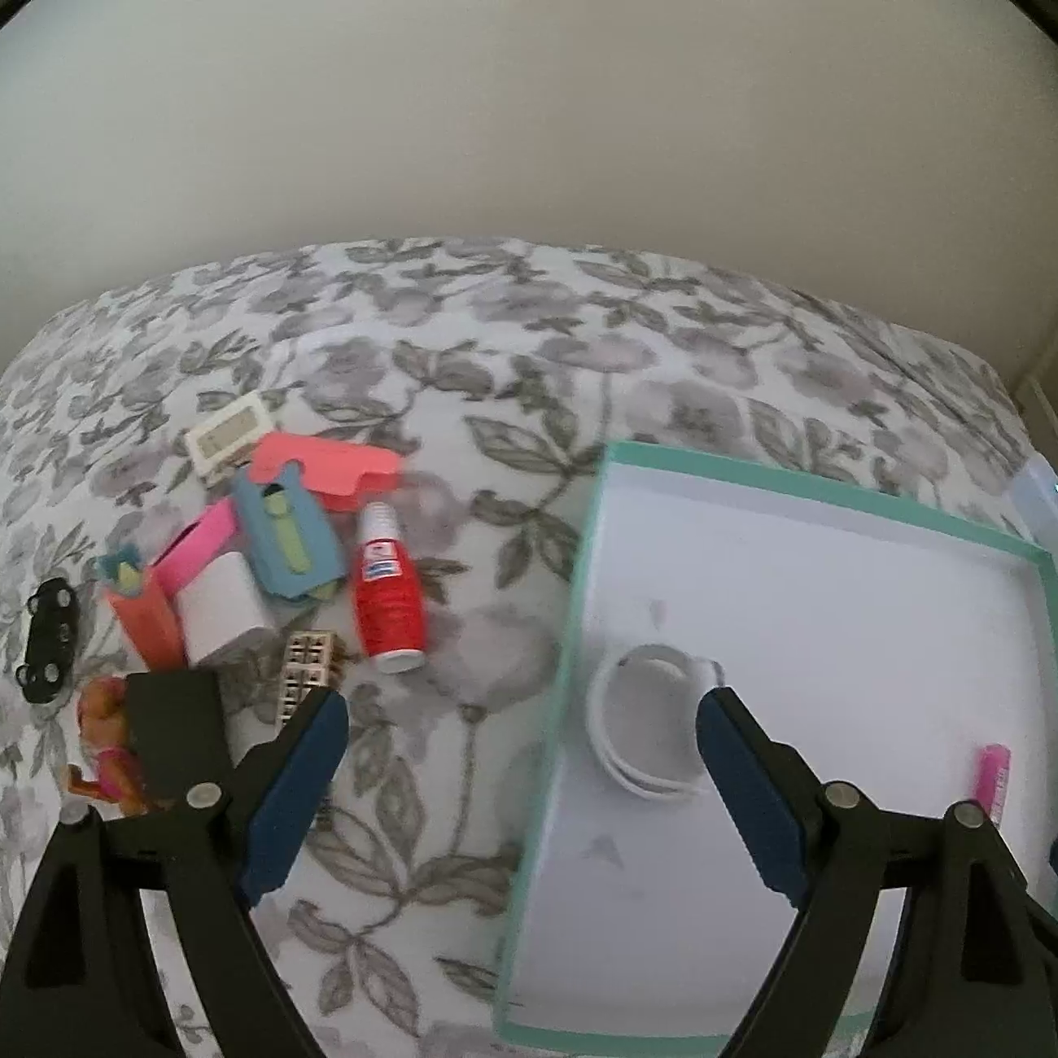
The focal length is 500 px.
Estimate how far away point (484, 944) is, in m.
0.141
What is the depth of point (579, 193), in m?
0.343
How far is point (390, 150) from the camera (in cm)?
32.9
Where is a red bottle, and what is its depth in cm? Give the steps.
Position in the image: (387, 589)
Edges: (353, 593), (419, 582)
Apparent size = √((419 - 353)² + (593 - 582)²) = 67 px
Real size ≈ 2.7 cm
Distance = focal length · real size / apparent size = 500 · 2.7 / 67 = 20.1 cm
